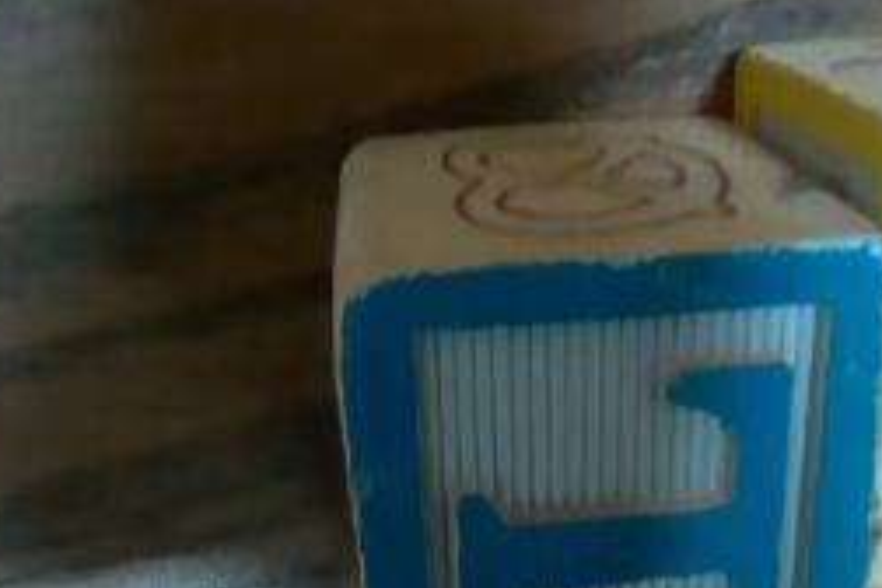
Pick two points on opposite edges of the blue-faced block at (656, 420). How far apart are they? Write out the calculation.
Real span ≈ 2.9 cm
Edges: (346, 441), (877, 406)
Span in the image = √((877 - 346)² + (441 - 406)²) = 532 px
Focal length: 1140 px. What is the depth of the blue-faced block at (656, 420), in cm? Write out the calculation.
Distance = focal length · real span / span in the image = 1140 · 2.9 / 532 = 6.2 cm
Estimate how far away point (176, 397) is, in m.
0.091
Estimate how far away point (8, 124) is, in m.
0.081
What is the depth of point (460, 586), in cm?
6.5
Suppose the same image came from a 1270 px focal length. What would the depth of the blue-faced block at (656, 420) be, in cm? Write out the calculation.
Distance = focal length · real span / span in the image = 1270 · 2.9 / 532 = 6.9 cm
